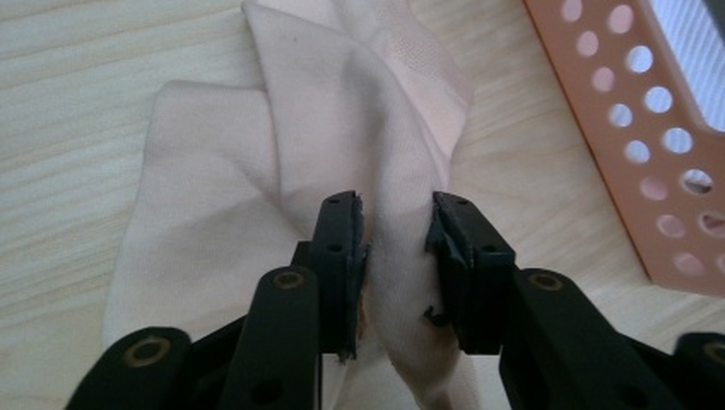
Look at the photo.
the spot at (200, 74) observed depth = 14.3 cm
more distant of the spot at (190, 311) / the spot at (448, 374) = the spot at (190, 311)
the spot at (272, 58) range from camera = 12.3 cm
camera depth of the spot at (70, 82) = 13.7 cm
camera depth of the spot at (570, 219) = 15.7 cm
